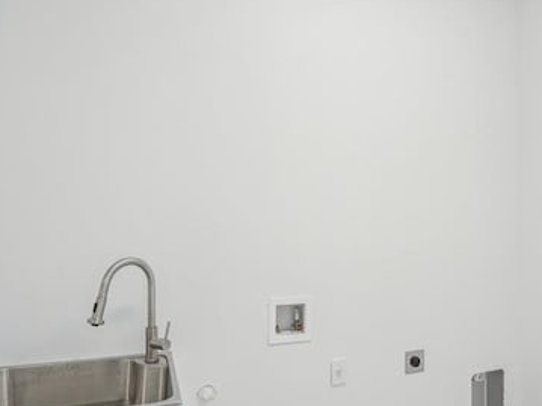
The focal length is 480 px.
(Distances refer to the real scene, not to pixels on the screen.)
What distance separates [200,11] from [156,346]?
1271 mm

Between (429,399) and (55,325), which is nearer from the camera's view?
(55,325)

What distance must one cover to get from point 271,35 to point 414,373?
1.64 meters

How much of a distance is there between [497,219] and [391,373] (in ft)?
3.08

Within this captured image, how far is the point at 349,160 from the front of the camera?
2.12m

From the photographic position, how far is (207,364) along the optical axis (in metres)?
1.91

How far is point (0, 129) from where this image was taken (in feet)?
5.74

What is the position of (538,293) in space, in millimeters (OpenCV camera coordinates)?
(1332, 451, 2275)

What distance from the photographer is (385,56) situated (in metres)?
2.20

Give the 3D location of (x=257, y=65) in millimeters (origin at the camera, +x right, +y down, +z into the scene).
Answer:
(-48, -560, 2006)

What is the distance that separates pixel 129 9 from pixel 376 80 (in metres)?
1.06

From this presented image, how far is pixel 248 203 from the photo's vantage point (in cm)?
198

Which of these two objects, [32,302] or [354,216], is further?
[354,216]

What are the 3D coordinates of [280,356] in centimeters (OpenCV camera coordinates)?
(4, 64, 201)

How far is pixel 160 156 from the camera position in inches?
74.4

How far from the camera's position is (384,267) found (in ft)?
7.08

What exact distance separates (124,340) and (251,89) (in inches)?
42.5

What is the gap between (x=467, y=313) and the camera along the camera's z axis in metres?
2.29

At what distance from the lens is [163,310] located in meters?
1.86

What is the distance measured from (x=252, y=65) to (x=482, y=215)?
133 centimetres
